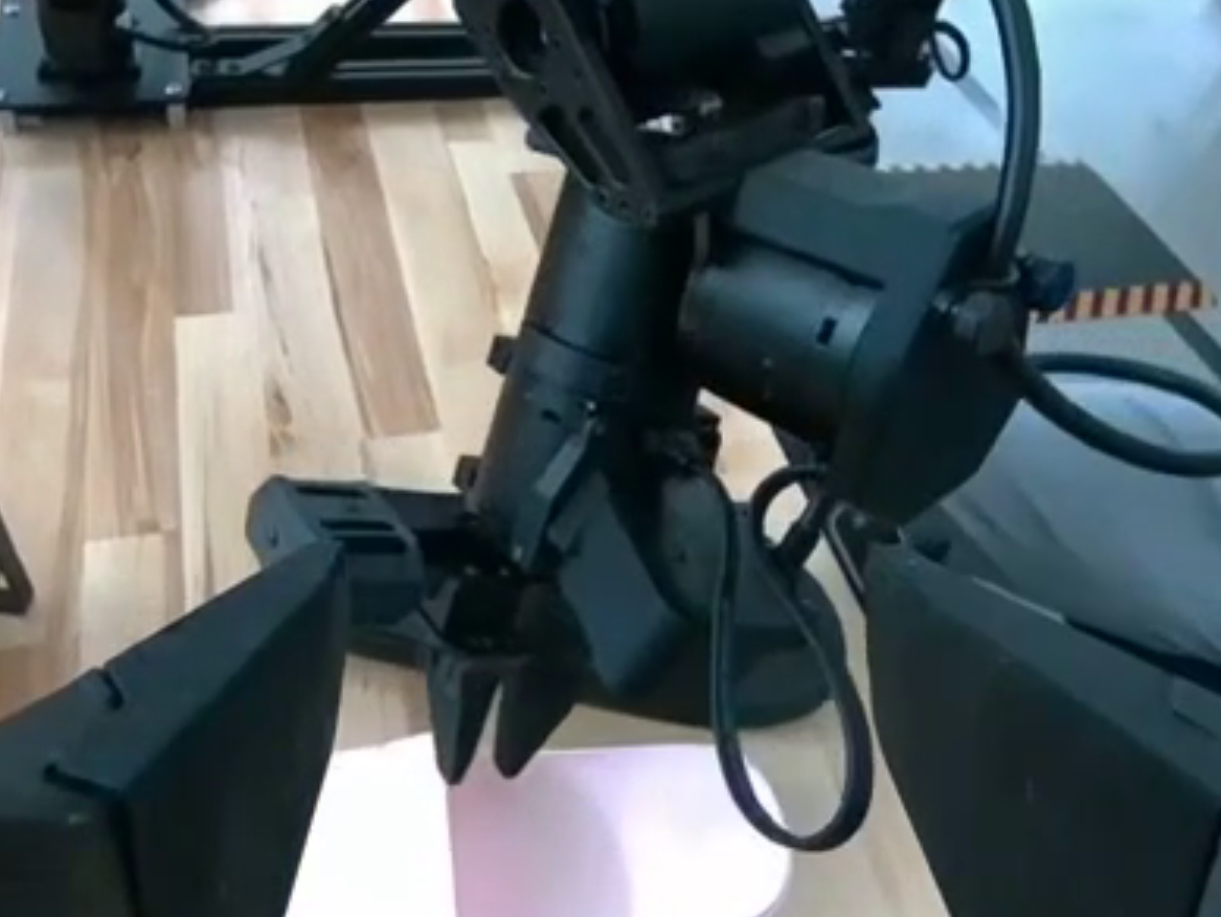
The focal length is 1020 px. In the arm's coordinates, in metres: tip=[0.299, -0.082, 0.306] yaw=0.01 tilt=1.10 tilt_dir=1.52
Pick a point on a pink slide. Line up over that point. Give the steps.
Pink slide: pixel (588, 868)
Where the gripper would land: below the image
Offset right in the image ≈ 0.048 m
Offset up in the image ≈ 0.078 m
Image right, in the arm's axes = (cos(yaw), sin(yaw)) = (cos(0.01), sin(0.01)) = (1.000, 0.010)
Image up, in the arm's axes = (-sin(yaw), cos(yaw)) = (-0.010, 1.000)
Move = offset right × image right + offset up × image up = 0.048 × (1.000, 0.010) + 0.078 × (-0.010, 1.000) = (0.047, 0.078) m
Goal = tip + move = (0.299, -0.082) + (0.047, 0.078) = (0.346, -0.004) m
Length of the move = √(0.047² + 0.078²) = 0.091 m
Lined up before moving (within 0.02 m)? 0.091 ≥ 0.02, so no
